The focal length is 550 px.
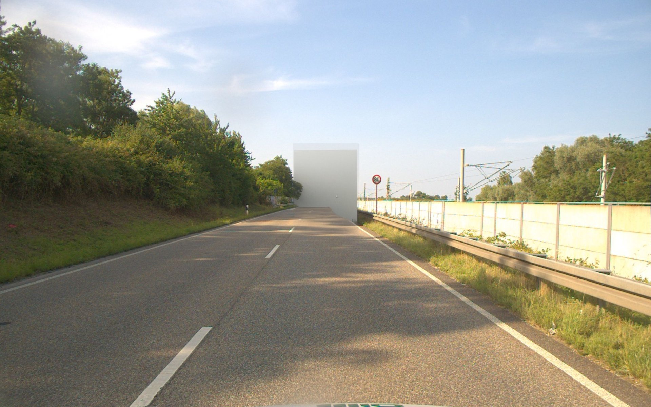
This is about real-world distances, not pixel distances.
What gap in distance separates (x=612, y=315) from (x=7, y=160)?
19011mm

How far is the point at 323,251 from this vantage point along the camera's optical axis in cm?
1689

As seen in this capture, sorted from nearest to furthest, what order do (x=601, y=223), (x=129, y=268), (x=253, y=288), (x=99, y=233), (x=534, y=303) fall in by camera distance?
(x=534, y=303), (x=253, y=288), (x=129, y=268), (x=99, y=233), (x=601, y=223)

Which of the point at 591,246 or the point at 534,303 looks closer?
the point at 534,303

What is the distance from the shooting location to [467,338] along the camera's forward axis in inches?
246

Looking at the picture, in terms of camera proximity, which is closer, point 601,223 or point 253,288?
point 253,288

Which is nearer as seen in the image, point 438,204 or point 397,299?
point 397,299

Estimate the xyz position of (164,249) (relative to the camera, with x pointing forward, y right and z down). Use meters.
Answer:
(16.79, -5.10, 1.44)

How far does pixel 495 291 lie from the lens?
28.6ft

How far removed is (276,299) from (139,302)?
6.61 feet

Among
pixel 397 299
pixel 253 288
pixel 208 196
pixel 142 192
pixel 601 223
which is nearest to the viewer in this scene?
pixel 397 299

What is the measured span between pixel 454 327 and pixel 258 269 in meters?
6.06

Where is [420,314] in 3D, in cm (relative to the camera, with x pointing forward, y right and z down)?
(761, 125, 151)

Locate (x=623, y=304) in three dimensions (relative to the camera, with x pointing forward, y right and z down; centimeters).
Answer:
(610, 326, 111)

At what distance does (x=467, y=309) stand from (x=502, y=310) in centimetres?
50

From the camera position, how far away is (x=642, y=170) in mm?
76403

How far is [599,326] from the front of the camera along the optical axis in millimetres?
6775

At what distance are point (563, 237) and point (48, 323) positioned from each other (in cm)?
2594

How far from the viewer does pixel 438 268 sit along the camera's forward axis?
12798mm

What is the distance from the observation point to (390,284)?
34.3 ft

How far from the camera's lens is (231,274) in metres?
11.2

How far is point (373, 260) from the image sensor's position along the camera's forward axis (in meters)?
14.4

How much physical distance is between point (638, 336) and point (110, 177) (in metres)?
28.5
